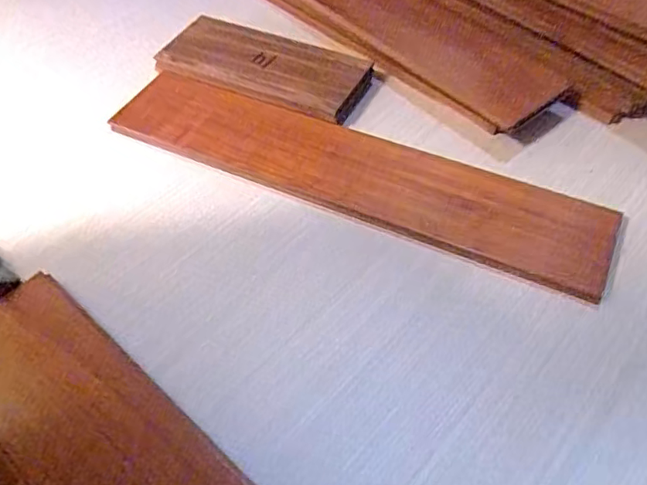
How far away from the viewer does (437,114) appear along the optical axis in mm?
802

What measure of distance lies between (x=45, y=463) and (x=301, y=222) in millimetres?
354

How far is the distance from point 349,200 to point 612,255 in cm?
30.8

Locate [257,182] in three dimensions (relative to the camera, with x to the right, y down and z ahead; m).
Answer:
(-0.086, -0.078, 0.727)

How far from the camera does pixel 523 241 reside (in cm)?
63.0

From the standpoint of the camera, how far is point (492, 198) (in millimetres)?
665

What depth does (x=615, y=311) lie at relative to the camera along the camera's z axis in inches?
22.37

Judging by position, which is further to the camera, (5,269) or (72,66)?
(72,66)

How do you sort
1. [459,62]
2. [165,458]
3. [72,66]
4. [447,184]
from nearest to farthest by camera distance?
[165,458] < [447,184] < [459,62] < [72,66]

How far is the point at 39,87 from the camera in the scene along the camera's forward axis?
114.6 centimetres

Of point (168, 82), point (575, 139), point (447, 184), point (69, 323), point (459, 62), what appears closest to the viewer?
point (69, 323)

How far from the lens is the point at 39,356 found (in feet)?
1.874

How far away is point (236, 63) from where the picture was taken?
2.792 feet

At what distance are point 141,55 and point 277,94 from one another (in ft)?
1.735

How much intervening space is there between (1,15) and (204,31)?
0.523m

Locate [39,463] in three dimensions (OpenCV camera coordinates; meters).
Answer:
(-0.251, 0.196, 0.504)

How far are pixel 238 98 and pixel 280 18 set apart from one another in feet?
1.018

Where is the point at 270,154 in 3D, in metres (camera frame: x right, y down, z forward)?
(-0.070, -0.119, 0.753)

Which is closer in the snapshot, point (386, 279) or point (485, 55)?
point (386, 279)

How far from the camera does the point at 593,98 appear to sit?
0.774 m

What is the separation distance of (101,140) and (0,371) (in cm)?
71.0

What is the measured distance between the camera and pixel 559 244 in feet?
2.052
